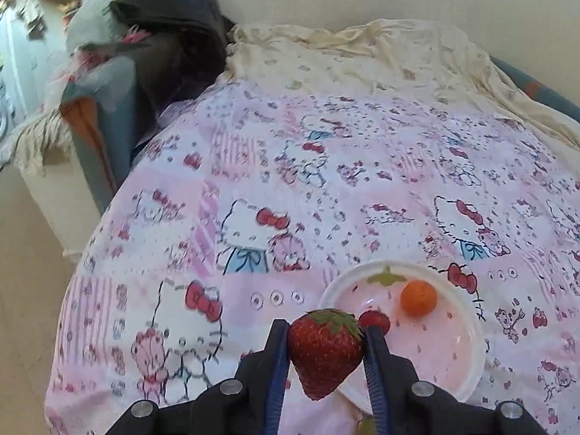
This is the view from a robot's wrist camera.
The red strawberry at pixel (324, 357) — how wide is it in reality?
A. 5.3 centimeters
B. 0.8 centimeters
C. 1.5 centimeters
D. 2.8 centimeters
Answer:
D.
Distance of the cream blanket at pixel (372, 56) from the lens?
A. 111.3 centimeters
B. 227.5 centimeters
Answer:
A.
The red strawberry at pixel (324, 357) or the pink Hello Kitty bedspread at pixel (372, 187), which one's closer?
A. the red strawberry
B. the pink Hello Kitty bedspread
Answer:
A.
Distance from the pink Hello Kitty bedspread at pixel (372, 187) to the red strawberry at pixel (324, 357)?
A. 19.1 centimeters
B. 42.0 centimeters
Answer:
B.
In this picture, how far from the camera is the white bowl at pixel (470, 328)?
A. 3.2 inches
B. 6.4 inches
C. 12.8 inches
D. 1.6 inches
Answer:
C.
